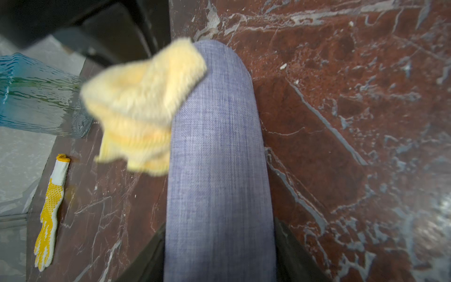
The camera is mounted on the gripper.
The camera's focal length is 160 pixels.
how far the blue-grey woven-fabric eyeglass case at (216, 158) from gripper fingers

About 4.5cm

